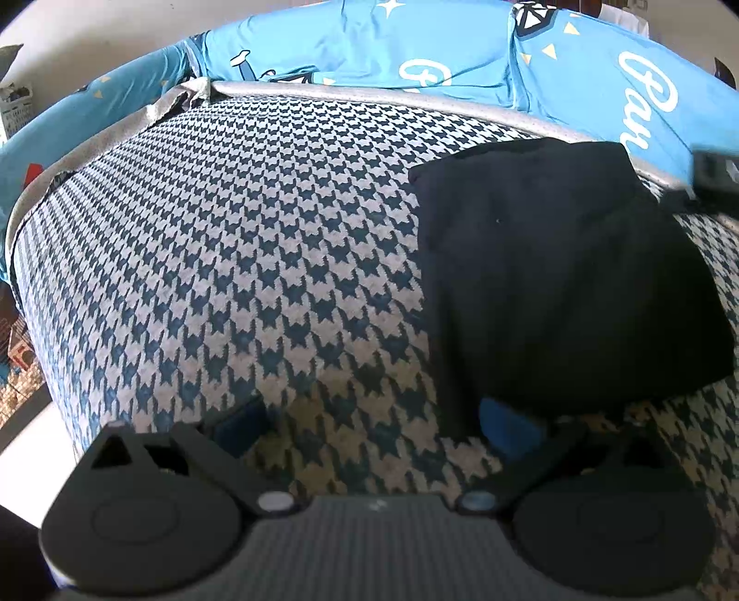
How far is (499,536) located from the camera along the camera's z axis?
0.159ft

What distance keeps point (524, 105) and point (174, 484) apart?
17.87 inches

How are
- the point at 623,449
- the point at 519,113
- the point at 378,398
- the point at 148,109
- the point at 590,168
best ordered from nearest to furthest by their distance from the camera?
1. the point at 623,449
2. the point at 378,398
3. the point at 590,168
4. the point at 519,113
5. the point at 148,109

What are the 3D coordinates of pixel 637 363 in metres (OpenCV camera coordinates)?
(0.132, 0.022, 0.136)

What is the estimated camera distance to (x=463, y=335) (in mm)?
163

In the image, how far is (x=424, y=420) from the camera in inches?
5.81

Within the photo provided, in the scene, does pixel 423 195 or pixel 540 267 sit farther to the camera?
pixel 423 195

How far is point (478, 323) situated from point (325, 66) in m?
0.493

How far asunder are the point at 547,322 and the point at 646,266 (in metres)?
0.078

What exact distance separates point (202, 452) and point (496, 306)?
0.149 m

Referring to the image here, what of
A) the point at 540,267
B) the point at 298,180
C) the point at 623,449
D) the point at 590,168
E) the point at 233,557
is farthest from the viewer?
the point at 298,180

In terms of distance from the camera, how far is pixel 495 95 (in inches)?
13.54

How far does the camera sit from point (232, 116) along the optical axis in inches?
16.51

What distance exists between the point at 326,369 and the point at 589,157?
239 millimetres

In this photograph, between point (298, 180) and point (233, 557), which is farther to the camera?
point (298, 180)

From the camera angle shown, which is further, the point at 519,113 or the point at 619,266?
the point at 519,113

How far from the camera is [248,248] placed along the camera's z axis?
232 millimetres

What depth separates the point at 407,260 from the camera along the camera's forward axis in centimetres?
21.4

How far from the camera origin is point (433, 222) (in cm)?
20.6

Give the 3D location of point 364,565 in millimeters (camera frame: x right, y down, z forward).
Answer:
(-2, 38, 44)

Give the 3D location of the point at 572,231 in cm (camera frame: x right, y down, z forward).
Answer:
(12.1, -5.5, 18.5)

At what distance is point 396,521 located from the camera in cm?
5.4

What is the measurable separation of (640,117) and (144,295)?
522 millimetres
